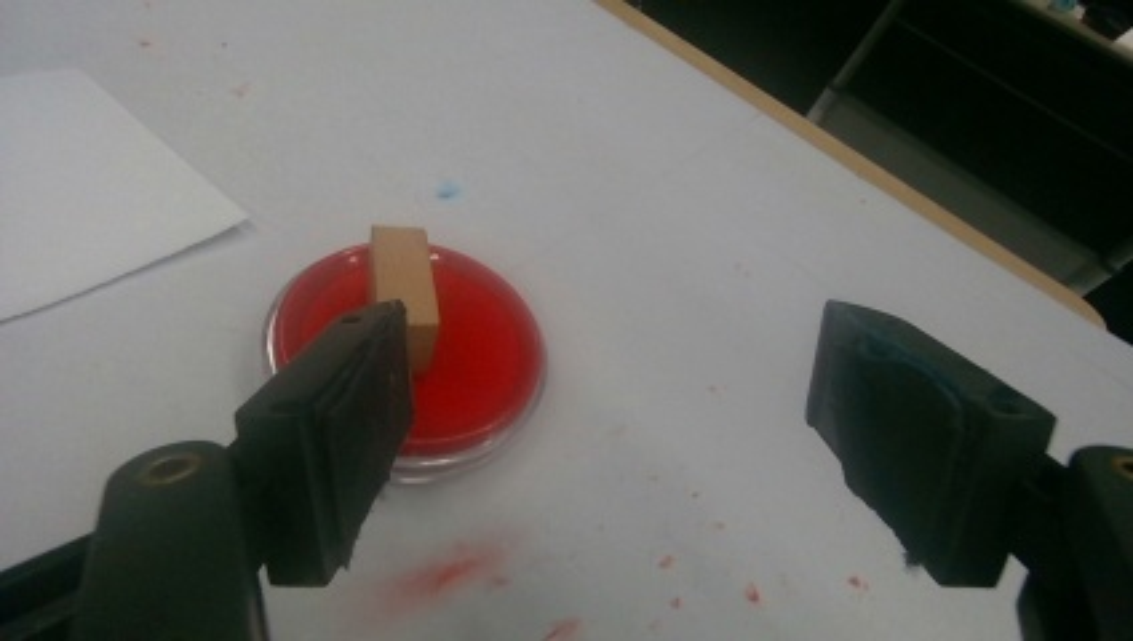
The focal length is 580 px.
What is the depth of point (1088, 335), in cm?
34.8
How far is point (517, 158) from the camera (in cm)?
26.9
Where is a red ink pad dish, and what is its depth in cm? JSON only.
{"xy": [476, 388], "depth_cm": 16.3}
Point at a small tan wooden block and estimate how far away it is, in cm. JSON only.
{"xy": [399, 260], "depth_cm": 15.4}
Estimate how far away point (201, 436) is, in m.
0.14
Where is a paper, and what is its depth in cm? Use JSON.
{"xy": [108, 206], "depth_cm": 17.8}
